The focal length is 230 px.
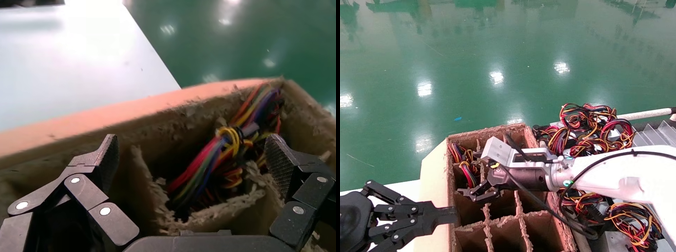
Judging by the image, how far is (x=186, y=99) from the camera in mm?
227

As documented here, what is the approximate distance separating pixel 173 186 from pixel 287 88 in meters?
0.172

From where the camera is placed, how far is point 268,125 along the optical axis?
0.234 meters

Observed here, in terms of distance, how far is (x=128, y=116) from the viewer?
205 mm

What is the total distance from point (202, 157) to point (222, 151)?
18 mm

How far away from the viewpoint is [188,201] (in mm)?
199

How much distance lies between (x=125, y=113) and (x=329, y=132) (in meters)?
0.204

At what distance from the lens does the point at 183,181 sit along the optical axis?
203 mm

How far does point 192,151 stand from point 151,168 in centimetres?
4.8

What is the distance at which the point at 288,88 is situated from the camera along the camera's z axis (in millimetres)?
256

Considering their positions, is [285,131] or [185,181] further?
[285,131]

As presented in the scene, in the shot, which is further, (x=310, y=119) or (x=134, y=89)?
(x=134, y=89)

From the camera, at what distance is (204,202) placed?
0.693ft

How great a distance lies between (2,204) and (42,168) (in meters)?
0.034

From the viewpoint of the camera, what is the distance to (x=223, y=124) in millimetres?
228

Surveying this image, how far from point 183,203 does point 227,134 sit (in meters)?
0.073

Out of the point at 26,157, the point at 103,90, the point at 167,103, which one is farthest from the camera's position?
the point at 103,90

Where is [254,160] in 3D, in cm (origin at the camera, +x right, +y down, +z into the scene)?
(8.2, 3.3, 21.4)

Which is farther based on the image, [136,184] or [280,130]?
[280,130]

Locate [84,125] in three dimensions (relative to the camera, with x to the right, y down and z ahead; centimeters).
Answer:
(-7.0, 0.0, 19.6)

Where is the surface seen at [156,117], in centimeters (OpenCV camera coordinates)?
(-1.0, -0.8, 20.8)

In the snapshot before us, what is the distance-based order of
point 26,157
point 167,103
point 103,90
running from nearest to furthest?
point 26,157, point 167,103, point 103,90

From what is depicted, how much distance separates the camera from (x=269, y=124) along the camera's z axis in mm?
235
